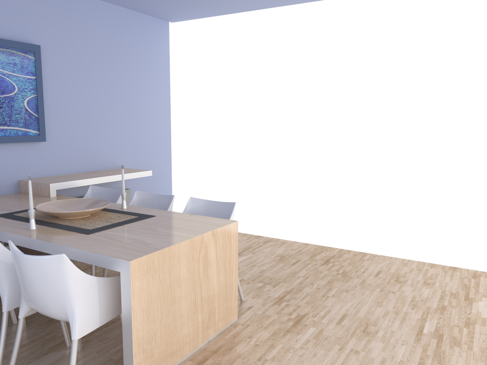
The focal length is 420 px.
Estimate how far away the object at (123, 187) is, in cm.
326.4
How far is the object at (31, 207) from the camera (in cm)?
261.8
